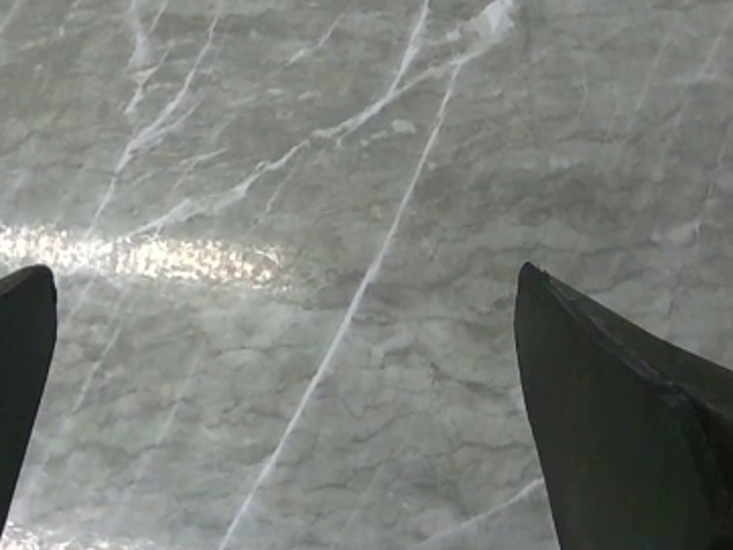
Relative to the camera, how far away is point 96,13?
12.28 inches

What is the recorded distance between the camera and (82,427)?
0.30 m

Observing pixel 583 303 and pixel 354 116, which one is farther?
pixel 354 116

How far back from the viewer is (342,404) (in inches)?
11.44

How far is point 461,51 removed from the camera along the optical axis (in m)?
0.30

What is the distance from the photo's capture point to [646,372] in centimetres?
9.8

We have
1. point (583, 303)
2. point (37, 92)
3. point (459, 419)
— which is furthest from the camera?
point (37, 92)

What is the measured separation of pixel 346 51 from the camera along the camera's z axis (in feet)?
0.99

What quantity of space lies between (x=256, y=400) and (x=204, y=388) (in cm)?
2.0

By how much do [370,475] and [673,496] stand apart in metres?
0.21

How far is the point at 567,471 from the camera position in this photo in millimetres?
125

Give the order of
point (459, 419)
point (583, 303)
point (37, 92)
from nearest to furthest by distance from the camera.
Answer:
point (583, 303), point (459, 419), point (37, 92)

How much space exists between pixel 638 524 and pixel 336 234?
20.8cm

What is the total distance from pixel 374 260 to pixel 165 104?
10.3cm

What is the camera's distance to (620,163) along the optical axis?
0.958ft

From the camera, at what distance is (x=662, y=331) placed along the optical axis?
0.29 metres

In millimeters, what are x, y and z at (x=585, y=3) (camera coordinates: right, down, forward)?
(83, -103, 298)

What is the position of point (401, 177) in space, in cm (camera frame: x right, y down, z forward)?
(1.3, -3.6, 29.7)

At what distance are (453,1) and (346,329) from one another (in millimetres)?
132

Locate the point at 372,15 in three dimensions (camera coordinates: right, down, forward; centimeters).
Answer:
(0.2, -10.1, 30.4)

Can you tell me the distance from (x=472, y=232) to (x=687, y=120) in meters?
0.09

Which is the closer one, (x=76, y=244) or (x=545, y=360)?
(x=545, y=360)

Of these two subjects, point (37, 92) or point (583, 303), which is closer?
point (583, 303)
